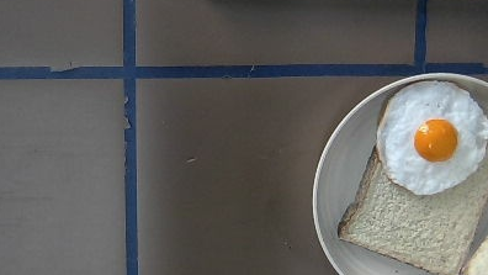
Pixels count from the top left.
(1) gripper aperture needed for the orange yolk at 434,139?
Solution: 0.033 metres
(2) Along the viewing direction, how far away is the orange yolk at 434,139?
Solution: 0.444 metres
